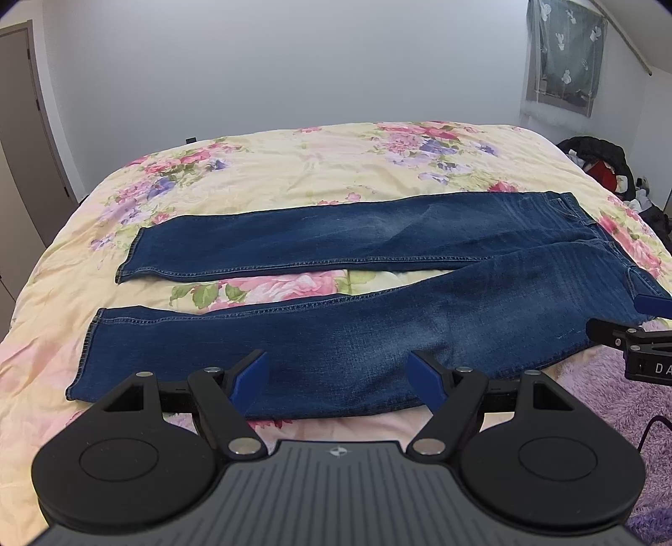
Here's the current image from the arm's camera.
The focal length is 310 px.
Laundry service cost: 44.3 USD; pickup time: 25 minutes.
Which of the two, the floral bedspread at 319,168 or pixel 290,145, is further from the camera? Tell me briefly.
Pixel 290,145.
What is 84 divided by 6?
14
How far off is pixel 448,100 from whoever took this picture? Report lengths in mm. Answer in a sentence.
That's 1871 mm.
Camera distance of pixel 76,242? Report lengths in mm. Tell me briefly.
Looks like 557 mm.
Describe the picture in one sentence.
A dark gripper with blue pads is in front of a pair of blue jeans laid flat on a bed with a floral cover.
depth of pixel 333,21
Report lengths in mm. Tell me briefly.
1495 mm from the camera.
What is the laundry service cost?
44.3 USD
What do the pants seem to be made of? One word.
Denim
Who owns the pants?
I can't tell who owns them from the photo.
